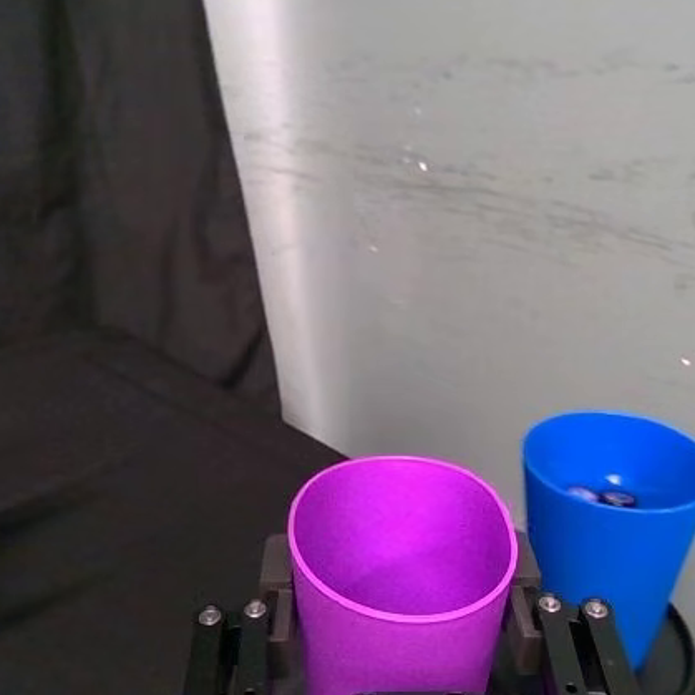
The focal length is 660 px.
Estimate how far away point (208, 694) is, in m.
0.12
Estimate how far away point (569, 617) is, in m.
0.14
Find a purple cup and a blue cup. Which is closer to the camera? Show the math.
Purple cup: at (400, 571), depth ≈ 17.5 cm
Blue cup: at (614, 521), depth ≈ 19.7 cm
Comparison: 17.5 < 19.7
Answer: purple cup
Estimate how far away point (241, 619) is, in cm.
14.1
